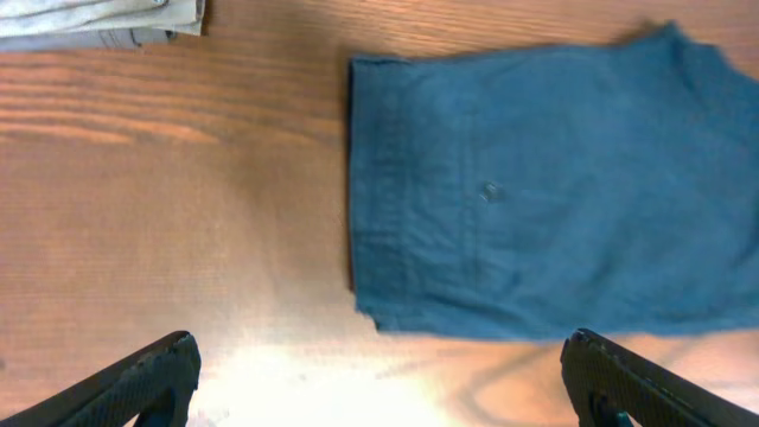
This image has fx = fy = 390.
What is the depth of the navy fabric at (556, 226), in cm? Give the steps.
True span ≈ 26.2 cm
Edge pixels: (550, 47), (560, 336)
Span in pixels = √((560 - 550)² + (336 - 47)²) = 289 px
Distance = focal length × true span / span in pixels = 390 × 26.2 / 289 = 35.4 cm
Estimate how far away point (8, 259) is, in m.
0.26
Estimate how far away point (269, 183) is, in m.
0.30
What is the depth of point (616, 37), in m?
0.40
